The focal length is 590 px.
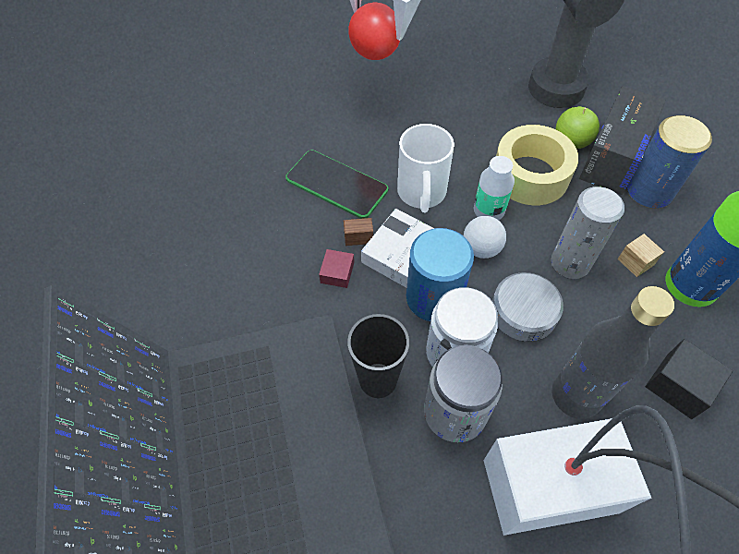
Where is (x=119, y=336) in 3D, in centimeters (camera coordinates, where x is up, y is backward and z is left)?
(-6.5, -63.4, 27.1)

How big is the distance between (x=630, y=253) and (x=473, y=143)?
29.0cm

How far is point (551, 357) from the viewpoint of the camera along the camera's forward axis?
0.725 m

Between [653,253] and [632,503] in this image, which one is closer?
[632,503]

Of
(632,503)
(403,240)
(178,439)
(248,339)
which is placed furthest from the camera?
(403,240)

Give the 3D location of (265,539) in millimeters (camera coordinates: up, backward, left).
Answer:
(-274, -609, 108)

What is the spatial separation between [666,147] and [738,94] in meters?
0.336

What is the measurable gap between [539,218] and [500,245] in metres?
0.109

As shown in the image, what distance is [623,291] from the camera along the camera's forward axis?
2.536 feet

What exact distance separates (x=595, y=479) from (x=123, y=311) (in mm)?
595

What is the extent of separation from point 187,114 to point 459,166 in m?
0.448

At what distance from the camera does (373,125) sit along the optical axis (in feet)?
3.069

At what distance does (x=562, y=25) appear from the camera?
0.860 metres

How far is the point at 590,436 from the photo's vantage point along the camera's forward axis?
22.99 inches

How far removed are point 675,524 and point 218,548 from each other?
48.4 centimetres

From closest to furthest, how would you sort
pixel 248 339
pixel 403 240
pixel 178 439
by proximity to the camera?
pixel 178 439
pixel 248 339
pixel 403 240

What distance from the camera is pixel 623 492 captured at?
556 mm

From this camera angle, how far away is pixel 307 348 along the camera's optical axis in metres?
0.722

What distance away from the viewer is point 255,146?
0.914m

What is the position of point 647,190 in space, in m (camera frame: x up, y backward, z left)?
(0.121, -0.817, -0.388)

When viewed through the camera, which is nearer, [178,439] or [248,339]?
[178,439]

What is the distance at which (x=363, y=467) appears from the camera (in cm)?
64.7
